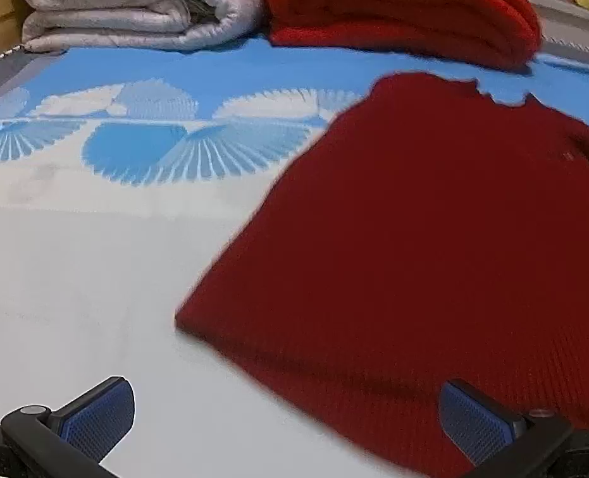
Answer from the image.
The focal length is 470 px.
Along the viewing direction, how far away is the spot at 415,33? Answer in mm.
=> about 861 mm
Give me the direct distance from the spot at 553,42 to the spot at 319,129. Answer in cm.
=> about 107.4 cm
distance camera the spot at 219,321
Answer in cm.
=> about 29.8 cm
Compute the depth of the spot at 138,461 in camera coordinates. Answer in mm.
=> about 225 mm
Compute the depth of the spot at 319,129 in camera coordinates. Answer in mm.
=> about 564 mm
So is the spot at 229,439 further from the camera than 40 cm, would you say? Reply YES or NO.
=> NO
